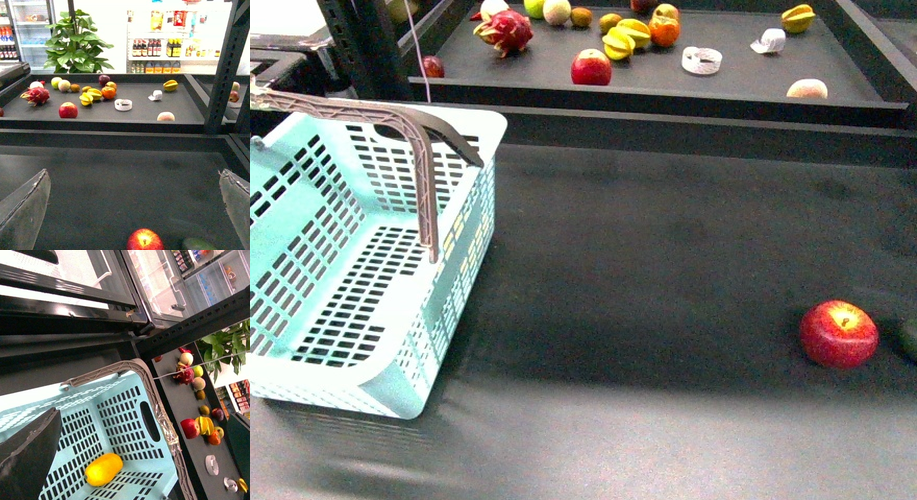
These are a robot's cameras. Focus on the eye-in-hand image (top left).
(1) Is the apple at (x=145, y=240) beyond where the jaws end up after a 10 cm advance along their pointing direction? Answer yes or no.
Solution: Yes
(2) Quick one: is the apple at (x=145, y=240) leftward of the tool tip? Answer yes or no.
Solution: No
